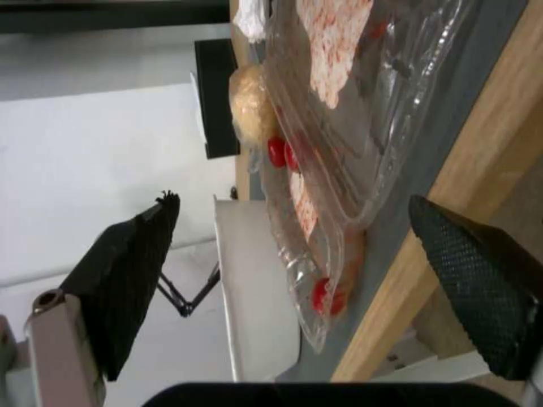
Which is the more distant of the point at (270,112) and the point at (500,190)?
The point at (270,112)
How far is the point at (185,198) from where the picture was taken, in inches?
39.2 inches
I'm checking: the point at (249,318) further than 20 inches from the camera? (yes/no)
No
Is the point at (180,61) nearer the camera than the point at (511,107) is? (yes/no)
No
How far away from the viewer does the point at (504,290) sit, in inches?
2.9 inches
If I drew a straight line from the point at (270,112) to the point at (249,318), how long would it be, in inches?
7.3 inches
